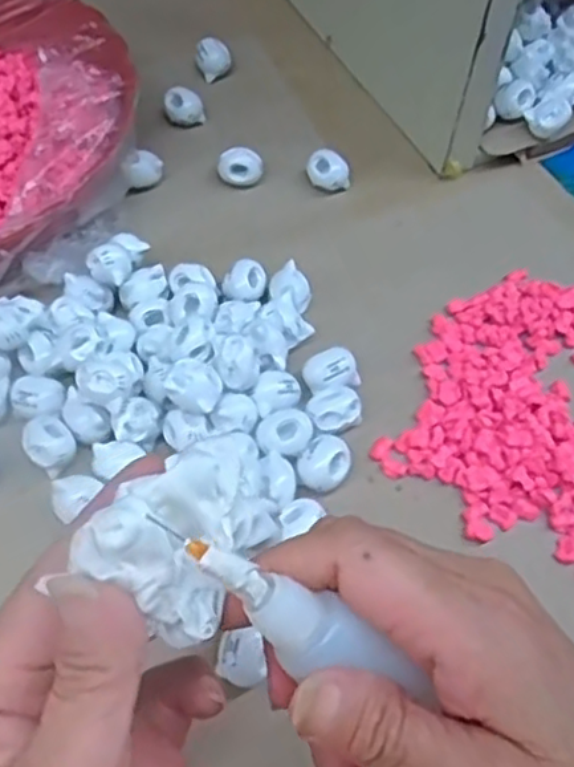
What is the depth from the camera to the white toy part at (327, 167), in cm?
48.2
